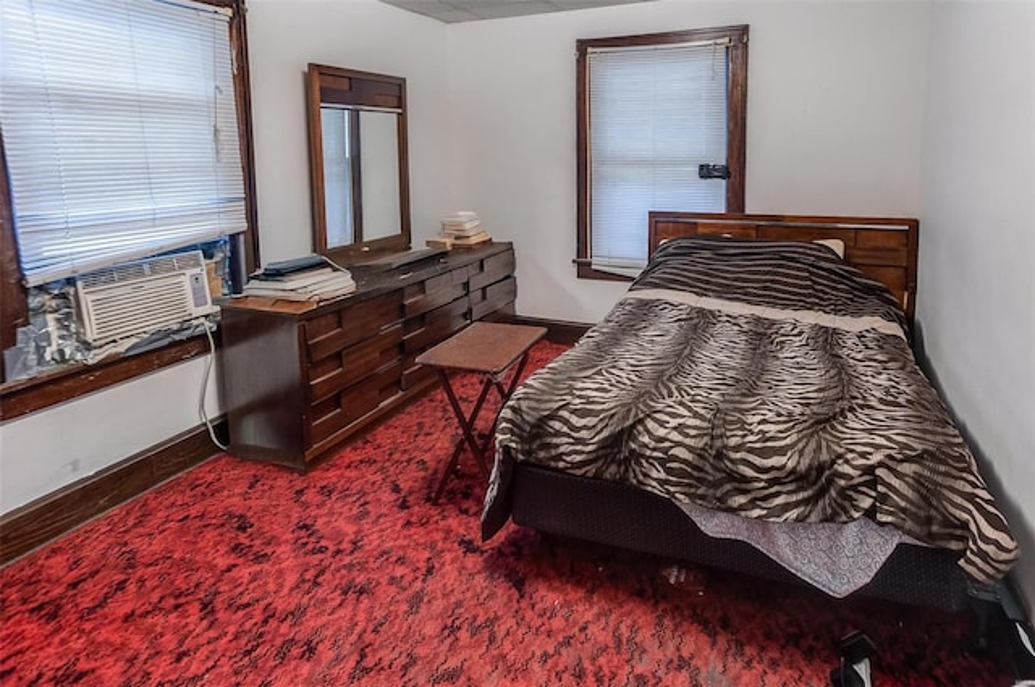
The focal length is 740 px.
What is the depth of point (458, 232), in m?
4.53
